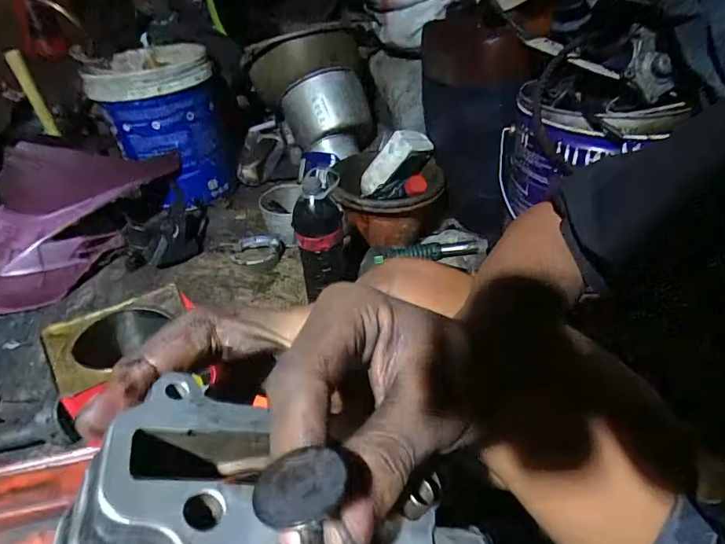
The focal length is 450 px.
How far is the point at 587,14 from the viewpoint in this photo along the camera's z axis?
0.690m

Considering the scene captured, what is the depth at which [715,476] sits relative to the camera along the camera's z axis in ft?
1.001

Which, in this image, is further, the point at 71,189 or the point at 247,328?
the point at 71,189

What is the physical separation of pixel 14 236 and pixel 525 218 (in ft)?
3.548

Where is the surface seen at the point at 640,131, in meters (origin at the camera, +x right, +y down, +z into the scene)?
(0.393, -0.198, 0.639)

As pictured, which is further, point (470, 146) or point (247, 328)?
point (470, 146)

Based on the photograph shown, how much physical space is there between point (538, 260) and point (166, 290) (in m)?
0.519

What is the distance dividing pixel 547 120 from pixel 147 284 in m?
0.872

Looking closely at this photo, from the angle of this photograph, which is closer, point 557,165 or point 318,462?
point 318,462

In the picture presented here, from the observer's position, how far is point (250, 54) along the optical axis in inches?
44.21

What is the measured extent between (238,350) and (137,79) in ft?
3.569

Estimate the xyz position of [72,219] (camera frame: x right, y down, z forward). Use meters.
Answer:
(-0.648, -0.117, 1.025)

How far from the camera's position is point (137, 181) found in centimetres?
111.9

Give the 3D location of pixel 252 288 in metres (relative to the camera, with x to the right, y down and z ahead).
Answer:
(-0.240, 0.037, 0.996)

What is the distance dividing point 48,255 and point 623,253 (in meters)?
1.112

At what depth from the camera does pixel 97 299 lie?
996 millimetres

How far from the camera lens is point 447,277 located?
0.342m

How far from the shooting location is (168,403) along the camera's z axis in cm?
14.0

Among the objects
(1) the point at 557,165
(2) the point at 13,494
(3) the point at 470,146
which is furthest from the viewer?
(3) the point at 470,146

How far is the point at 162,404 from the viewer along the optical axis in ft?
0.458

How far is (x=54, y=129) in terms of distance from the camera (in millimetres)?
1157

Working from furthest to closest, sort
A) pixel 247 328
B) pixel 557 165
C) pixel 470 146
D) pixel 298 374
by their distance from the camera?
1. pixel 470 146
2. pixel 557 165
3. pixel 247 328
4. pixel 298 374

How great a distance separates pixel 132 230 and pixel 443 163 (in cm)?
70.7
